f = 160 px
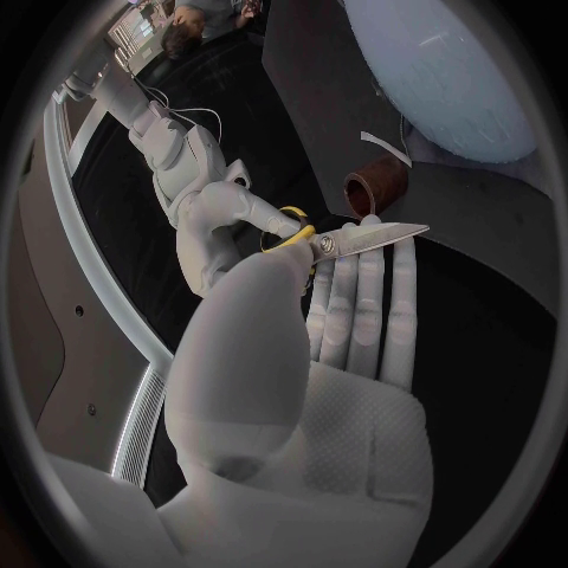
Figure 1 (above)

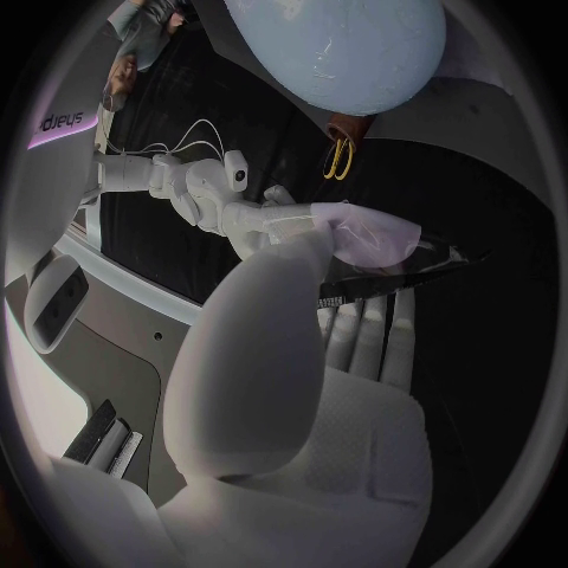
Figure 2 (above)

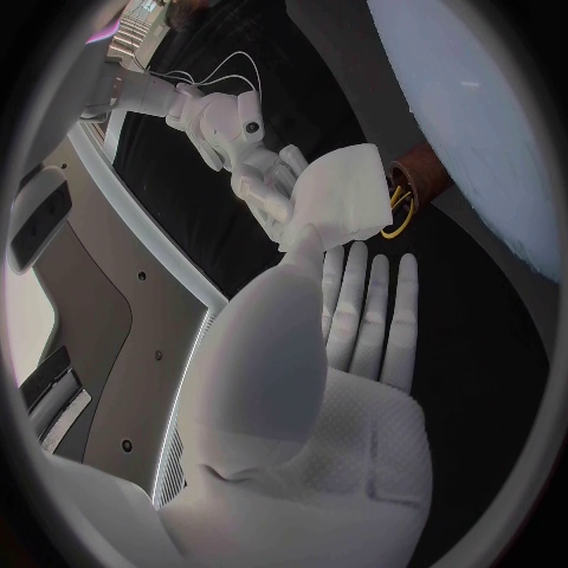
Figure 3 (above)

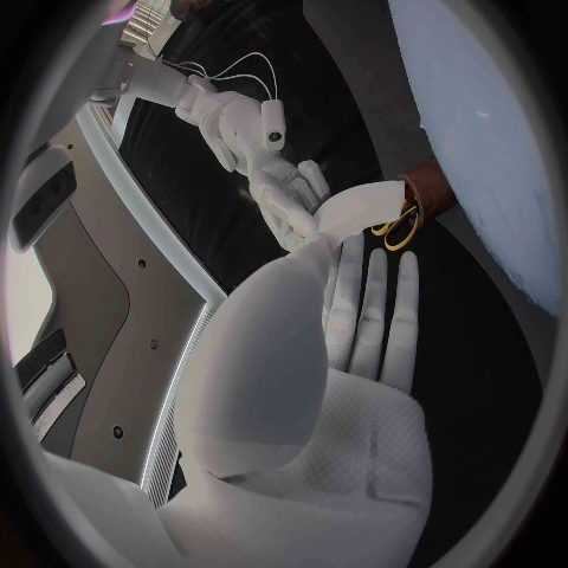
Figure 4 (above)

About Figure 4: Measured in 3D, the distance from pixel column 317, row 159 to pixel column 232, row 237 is 84.8 cm.
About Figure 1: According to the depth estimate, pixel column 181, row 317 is 118.1 cm from the camera.
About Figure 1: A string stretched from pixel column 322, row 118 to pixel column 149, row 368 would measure 165.7 cm.
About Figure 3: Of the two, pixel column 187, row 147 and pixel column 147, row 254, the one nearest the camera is pixel column 187, row 147.
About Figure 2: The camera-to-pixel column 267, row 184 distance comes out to 103.1 cm.
